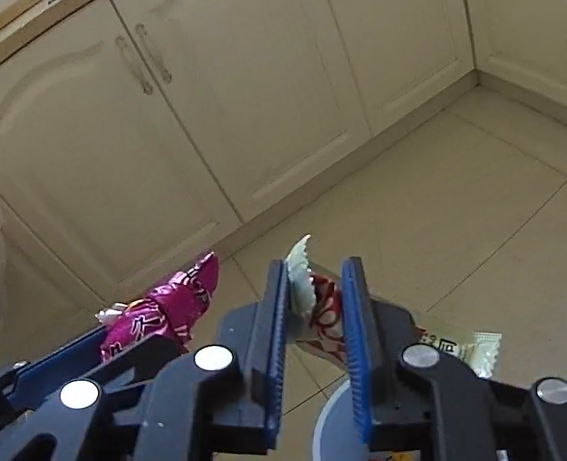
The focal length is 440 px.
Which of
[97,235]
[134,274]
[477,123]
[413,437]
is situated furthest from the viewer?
[477,123]

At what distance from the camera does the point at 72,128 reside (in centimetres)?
80.4

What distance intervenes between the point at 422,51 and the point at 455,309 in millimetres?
702

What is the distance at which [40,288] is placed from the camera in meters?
0.981

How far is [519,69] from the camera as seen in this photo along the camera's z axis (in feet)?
3.461

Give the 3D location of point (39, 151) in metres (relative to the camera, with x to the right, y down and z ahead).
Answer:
(-0.509, -0.145, 0.799)

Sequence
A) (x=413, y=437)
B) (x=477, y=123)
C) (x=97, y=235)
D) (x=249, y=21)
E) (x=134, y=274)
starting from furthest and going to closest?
(x=477, y=123)
(x=134, y=274)
(x=97, y=235)
(x=249, y=21)
(x=413, y=437)

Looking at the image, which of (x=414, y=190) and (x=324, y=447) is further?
(x=414, y=190)

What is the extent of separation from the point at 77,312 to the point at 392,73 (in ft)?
3.487

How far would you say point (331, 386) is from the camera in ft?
2.843

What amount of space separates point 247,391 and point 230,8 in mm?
872

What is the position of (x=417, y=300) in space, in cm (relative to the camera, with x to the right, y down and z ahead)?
(28.6, 15.8, 91.4)

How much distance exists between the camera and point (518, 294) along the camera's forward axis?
820 millimetres

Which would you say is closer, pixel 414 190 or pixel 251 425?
pixel 251 425

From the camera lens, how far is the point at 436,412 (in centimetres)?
6.7

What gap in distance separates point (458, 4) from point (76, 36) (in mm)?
1001

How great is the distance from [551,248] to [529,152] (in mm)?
320

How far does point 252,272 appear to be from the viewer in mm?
1140

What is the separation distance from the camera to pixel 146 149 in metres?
0.908

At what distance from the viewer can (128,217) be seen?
38.77 inches

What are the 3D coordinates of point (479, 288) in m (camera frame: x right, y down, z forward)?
(0.415, 0.135, 0.868)

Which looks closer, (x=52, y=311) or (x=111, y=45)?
(x=111, y=45)

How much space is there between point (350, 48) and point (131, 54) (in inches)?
20.53
